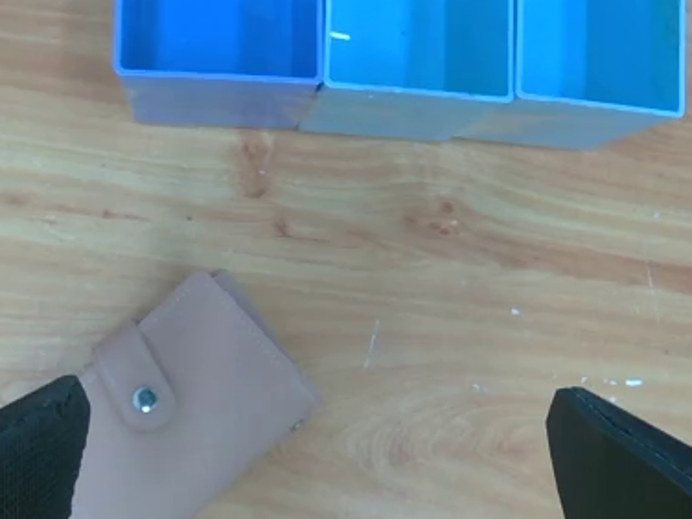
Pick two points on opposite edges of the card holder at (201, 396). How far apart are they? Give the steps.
Actual span ~ 8.0 cm
Edges: (104, 341), (230, 484)
Apparent span = sqrt((230 - 104)**2 + (484 - 341)**2) = 191 px
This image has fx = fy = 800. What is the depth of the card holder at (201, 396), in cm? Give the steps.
Distance = focal length * actual span / apparent span = 800 * 8.0 / 191 = 33.5 cm
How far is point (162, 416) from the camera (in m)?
0.317
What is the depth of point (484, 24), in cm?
32.9
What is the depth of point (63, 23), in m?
0.346
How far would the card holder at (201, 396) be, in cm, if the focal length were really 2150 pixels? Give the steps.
Distance = focal length * actual span / apparent span = 2150 * 8.0 / 191 = 90.1 cm
